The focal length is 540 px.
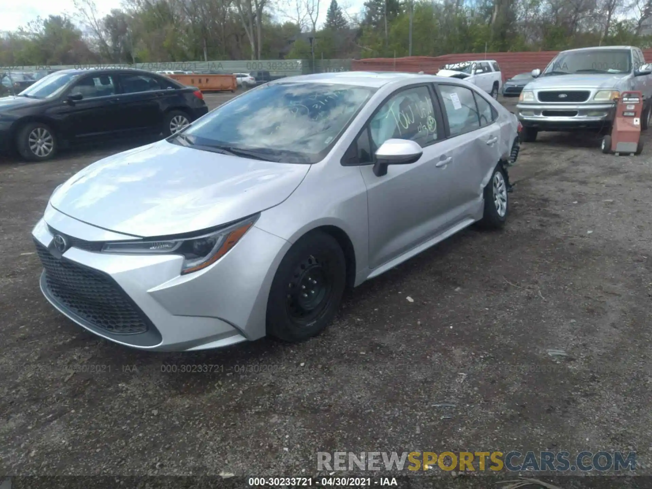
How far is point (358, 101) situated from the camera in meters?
3.86

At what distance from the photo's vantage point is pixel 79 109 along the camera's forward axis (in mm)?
9258

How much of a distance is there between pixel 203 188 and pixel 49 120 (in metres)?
7.33

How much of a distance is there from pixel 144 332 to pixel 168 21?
71944mm

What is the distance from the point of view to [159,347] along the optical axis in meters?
2.82

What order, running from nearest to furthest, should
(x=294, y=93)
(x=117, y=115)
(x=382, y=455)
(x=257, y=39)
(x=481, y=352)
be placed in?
(x=382, y=455) < (x=481, y=352) < (x=294, y=93) < (x=117, y=115) < (x=257, y=39)

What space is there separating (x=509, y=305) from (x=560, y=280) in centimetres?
71

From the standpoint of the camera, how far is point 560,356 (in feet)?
10.8

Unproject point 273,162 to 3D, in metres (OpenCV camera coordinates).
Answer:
(-0.34, -0.52, 3.44)

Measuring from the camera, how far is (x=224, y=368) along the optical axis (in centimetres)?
317

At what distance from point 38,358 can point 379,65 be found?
34987mm

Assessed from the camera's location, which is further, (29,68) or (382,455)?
(29,68)

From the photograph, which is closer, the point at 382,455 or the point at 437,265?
the point at 382,455

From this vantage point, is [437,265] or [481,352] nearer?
[481,352]

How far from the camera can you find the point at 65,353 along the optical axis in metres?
3.31

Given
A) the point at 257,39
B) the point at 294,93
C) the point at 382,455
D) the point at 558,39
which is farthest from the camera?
the point at 257,39

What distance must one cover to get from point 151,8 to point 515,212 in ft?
233

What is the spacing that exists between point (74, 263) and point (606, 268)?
4078 mm

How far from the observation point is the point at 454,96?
15.7 feet

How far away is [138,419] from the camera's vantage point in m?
2.74

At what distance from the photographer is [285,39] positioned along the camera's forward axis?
2867 inches

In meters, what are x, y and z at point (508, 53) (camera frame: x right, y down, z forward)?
(10.87, -11.41, 32.31)

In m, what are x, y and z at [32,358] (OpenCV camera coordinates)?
(-1.76, 0.68, 3.25)
